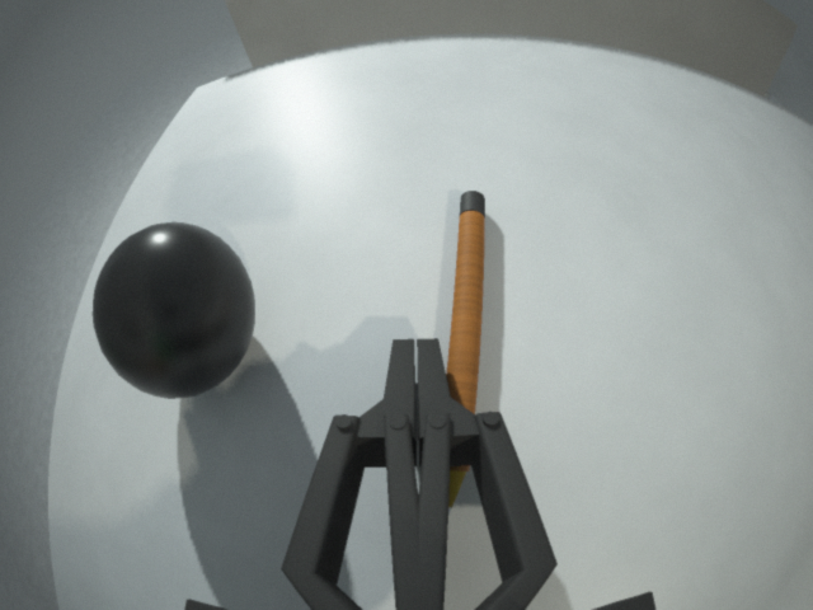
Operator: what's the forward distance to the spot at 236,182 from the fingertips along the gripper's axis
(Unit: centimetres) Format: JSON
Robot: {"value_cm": 12}
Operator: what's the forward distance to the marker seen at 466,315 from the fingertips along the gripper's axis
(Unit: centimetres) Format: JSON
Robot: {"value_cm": 1}
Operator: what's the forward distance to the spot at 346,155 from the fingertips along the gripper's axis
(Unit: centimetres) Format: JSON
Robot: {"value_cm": 12}
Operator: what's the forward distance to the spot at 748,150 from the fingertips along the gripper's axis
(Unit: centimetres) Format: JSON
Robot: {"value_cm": 14}
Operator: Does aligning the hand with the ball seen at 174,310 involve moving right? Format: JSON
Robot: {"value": false}
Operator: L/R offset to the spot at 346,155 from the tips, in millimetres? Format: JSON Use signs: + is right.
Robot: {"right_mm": -42}
